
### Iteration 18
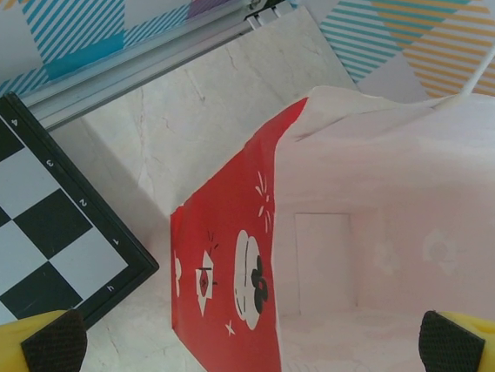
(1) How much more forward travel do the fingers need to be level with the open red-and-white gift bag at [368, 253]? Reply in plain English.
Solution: About 24.6 cm along the axis.

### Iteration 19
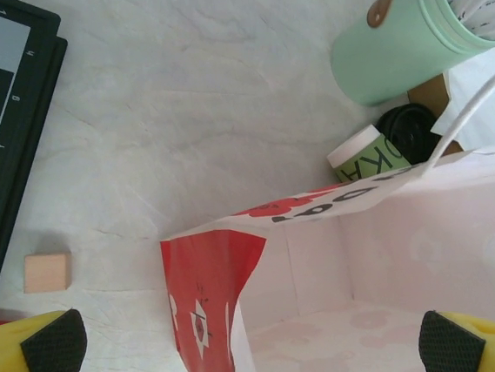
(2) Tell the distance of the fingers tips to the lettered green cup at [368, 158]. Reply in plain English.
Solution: I estimate 29.6 cm.
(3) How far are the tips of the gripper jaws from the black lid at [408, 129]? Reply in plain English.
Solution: Around 41.2 cm, I'd say.
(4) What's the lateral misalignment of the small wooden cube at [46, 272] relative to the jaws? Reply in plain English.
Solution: My estimate is 16.3 cm left.

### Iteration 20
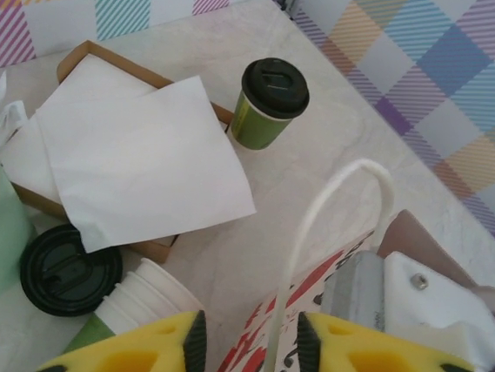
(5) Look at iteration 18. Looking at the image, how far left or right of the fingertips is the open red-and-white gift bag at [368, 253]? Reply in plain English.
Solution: 13.1 cm right, more or less.
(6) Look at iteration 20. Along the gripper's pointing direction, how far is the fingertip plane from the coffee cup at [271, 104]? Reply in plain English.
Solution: The coffee cup at [271, 104]: 34.3 cm.
